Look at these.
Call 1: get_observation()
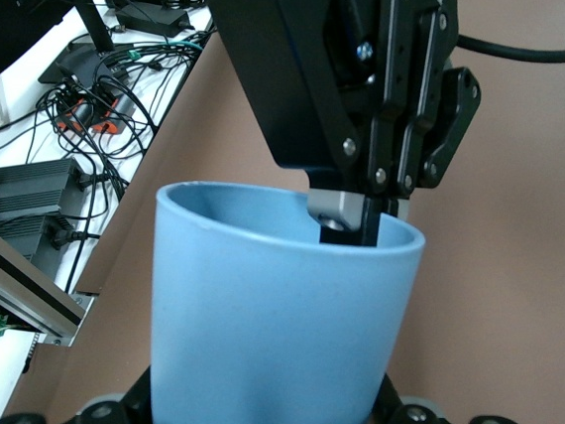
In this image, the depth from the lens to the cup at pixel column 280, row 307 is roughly 84 mm.
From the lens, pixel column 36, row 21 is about 817 mm away.
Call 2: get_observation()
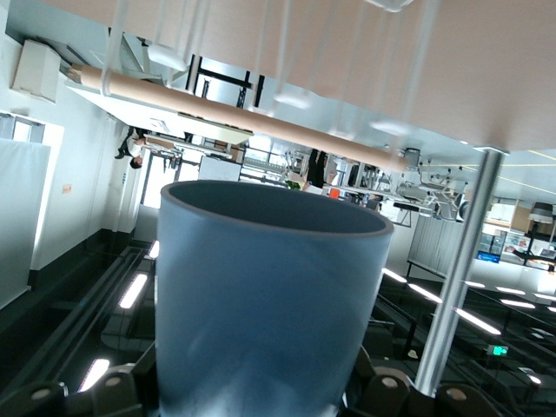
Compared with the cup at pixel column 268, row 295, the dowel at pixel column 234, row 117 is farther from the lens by 164 mm.
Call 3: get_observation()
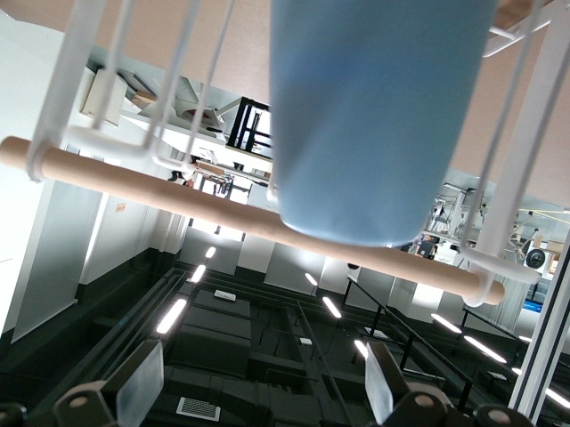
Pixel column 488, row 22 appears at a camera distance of 100 mm.
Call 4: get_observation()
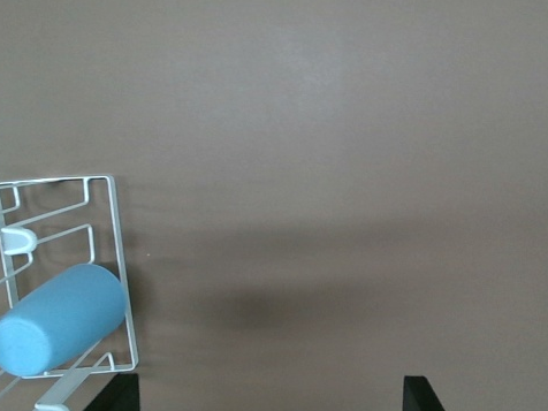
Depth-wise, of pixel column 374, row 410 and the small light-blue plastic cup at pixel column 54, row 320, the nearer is the small light-blue plastic cup at pixel column 54, row 320.
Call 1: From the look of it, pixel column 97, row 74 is 834 mm from the camera.
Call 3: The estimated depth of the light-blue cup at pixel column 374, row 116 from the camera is 103 mm.
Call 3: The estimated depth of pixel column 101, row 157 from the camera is 170 mm.
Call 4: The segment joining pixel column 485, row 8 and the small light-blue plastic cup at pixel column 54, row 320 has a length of 512 mm.
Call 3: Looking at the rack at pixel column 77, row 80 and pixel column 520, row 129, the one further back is pixel column 520, row 129.
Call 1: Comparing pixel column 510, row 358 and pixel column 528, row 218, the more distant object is pixel column 528, row 218.
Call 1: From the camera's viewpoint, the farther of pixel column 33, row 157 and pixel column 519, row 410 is pixel column 33, row 157.
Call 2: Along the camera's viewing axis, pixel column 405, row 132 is 226 mm out.
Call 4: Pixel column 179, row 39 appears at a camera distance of 478 mm.
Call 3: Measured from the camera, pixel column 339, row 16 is 98 mm away.
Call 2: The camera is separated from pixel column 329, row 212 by 141 mm.
